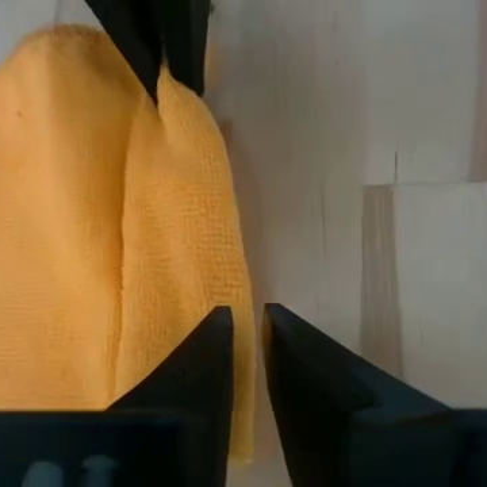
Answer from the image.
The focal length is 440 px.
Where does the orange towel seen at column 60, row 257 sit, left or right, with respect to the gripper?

Left.

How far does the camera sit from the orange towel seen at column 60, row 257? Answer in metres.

Approx. 0.148 metres.

